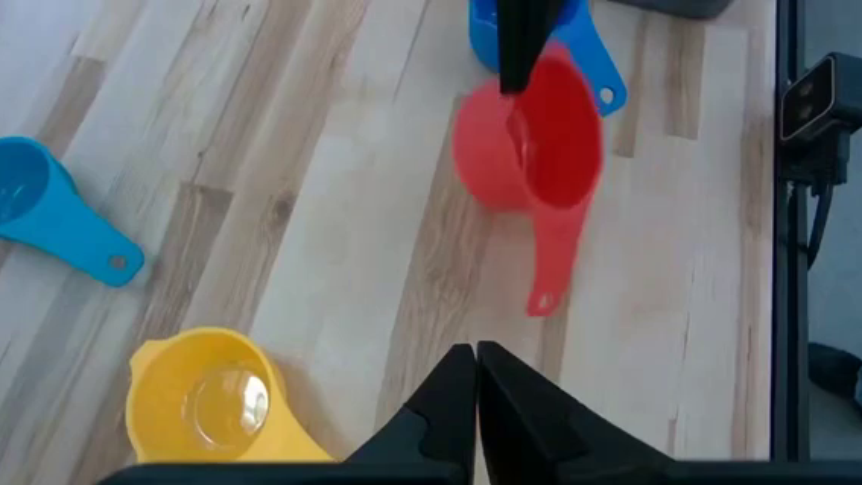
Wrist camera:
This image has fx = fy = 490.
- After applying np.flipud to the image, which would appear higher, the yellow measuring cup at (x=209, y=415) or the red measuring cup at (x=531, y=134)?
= the yellow measuring cup
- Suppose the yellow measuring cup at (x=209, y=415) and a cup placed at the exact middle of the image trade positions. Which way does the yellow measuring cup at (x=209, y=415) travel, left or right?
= right
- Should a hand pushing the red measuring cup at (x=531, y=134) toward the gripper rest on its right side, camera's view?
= yes
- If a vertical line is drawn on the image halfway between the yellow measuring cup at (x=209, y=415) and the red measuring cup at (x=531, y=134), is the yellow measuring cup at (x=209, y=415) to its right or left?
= left
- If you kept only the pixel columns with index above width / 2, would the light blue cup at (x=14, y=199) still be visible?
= no
